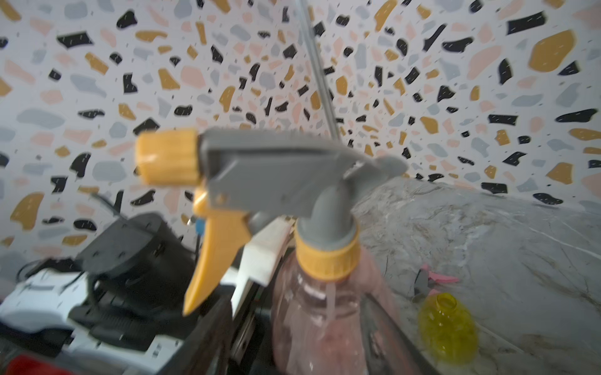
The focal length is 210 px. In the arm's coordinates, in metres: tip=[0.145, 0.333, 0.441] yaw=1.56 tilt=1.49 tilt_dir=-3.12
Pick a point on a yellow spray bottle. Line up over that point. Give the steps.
Yellow spray bottle: at (447, 328)
Spot straight below the gripper: below the picture
Error right in the picture ≈ 0.121 m
Error up in the picture ≈ 0.120 m
Picture right, in the arm's axes = (cos(yaw), sin(yaw)) = (cos(1.56), sin(1.56)) = (0.011, 1.000)
Picture up, in the arm's axes = (-sin(yaw), cos(yaw)) = (-1.000, 0.011)
Move = error right * picture right + error up * picture up = 0.121 * (0.011, 1.000) + 0.120 * (-1.000, 0.011) = (-0.119, 0.122) m
Goal = tip + move = (0.145, 0.333) + (-0.119, 0.122) = (0.026, 0.455) m
Length of the move = sqrt((-0.119)^2 + 0.122^2) = 0.170 m
Lined up to begin with (within 0.02 m)? 0.170 >= 0.02, so no
